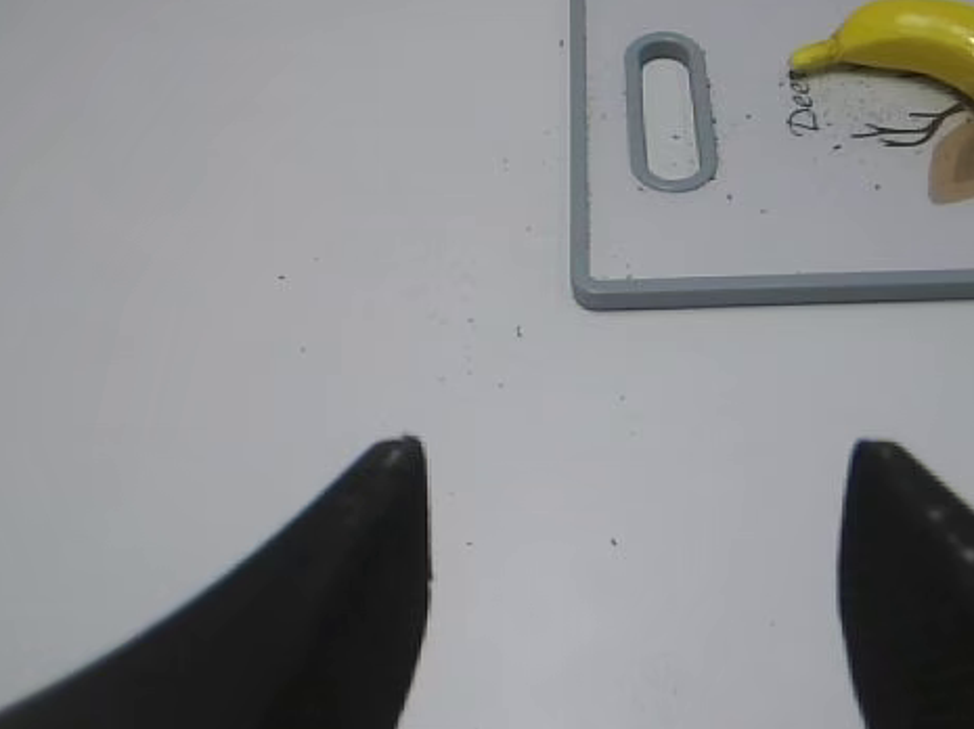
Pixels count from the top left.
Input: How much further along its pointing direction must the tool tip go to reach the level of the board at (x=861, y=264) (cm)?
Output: 29.9 cm
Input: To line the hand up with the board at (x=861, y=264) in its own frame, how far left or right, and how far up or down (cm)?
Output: 9.9 cm to the right, 8.7 cm down
